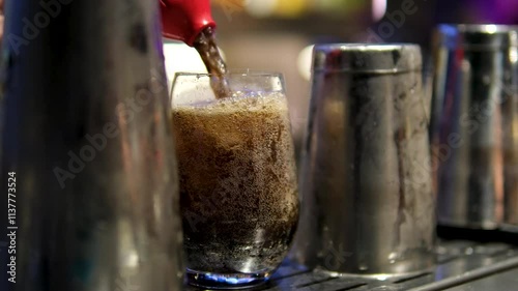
the drinking glass camera depth (meters) = 0.701
camera-to-stainless steel shaker tin at [367, 164] distance (meters) = 0.772
estimated depth of the glass base (meters) = 0.725
